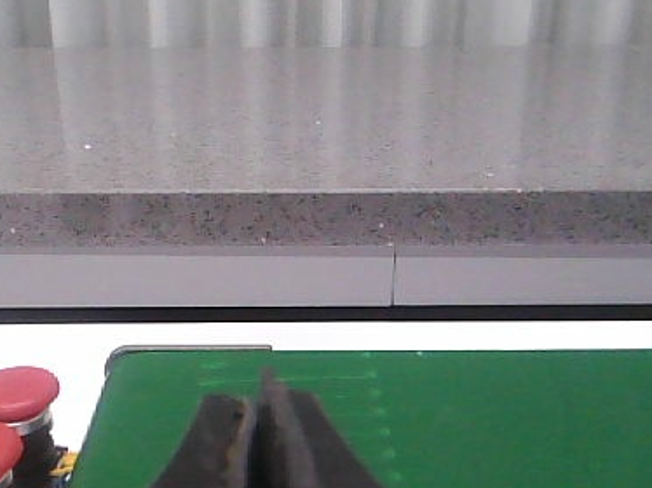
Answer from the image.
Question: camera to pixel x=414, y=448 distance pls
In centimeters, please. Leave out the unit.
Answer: 34.4

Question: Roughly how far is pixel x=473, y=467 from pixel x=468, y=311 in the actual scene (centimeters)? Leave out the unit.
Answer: 28.2

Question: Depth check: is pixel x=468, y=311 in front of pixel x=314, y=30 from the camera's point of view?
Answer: yes

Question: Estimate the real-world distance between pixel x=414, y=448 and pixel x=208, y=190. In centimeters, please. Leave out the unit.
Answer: 26.8

